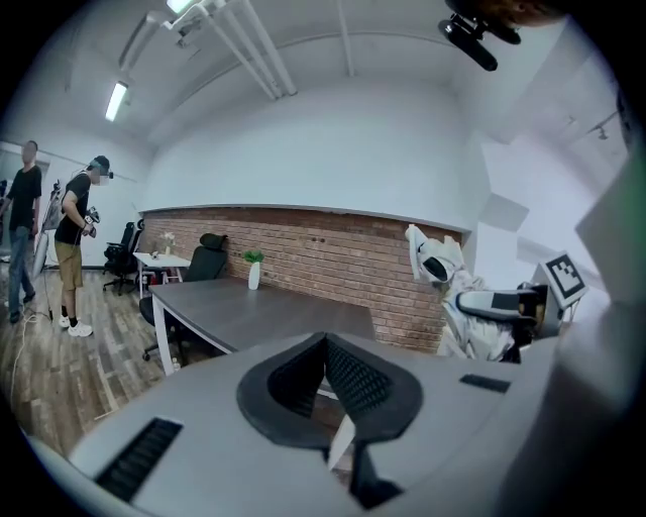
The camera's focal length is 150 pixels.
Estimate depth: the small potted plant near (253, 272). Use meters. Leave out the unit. 1.055
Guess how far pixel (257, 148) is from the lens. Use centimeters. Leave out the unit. 123.5
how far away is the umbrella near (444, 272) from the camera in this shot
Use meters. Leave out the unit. 0.203
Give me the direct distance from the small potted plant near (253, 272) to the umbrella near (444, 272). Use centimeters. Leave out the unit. 110.0
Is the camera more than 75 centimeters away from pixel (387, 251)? yes
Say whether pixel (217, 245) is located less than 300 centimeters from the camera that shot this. yes
